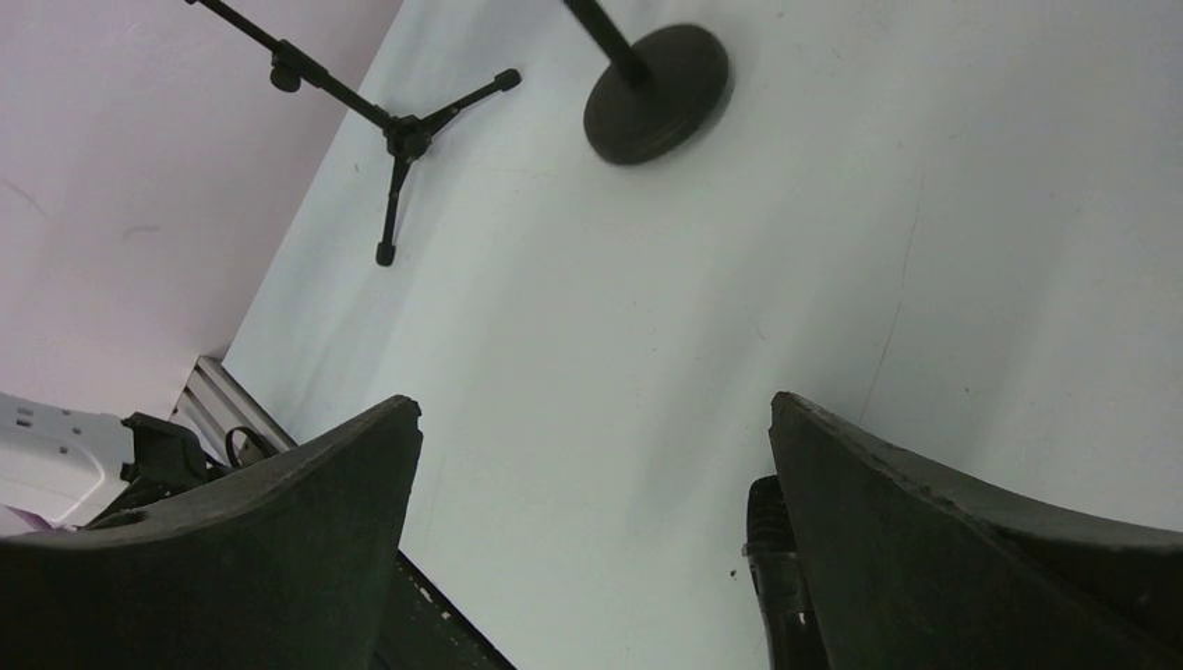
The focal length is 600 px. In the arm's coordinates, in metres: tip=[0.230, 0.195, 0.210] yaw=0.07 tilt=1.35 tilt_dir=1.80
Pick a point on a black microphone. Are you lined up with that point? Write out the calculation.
Black microphone: at (770, 550)
Going straight down, the gripper lands at: (817, 504)
Gap right in the image ≈ -0.011 m
Gap up in the image ≈ -0.024 m
Image right, in the arm's axes = (cos(yaw), sin(yaw)) = (cos(0.07), sin(0.07)) = (0.998, 0.070)
Image up, in the arm's axes = (-sin(yaw), cos(yaw)) = (-0.070, 0.998)
Move = gap right · image right + gap up · image up = -0.011 · (0.998, 0.070) + (-0.024) · (-0.070, 0.998) = (-0.009, -0.025) m
New position = tip + move = (0.230, 0.195) + (-0.009, -0.025) = (0.221, 0.170) m
Length of the move = √((-0.009)² + (-0.025)²) = 0.027 m
Lined up (within 0.02 m)? 0.027 ≥ 0.02, so no
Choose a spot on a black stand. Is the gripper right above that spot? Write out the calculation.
Black stand: at (659, 90)
Going straight down, the gripper lands at: (817, 504)
Gap right in the image ≈ -0.056 m
Gap up in the image ≈ 0.273 m
Image right, in the arm's axes = (cos(yaw), sin(yaw)) = (cos(0.07), sin(0.07)) = (0.998, 0.070)
Image up, in the arm's axes = (-sin(yaw), cos(yaw)) = (-0.070, 0.998)
Move = gap right · image right + gap up · image up = -0.056 · (0.998, 0.070) + 0.273 · (-0.070, 0.998) = (-0.075, 0.269) m
New position = tip + move = (0.230, 0.195) + (-0.075, 0.269) = (0.155, 0.464) m
Length of the move = √((-0.075)² + 0.269²) = 0.279 m
Lined up (within 0.02 m)? 0.279 ≥ 0.02, so no
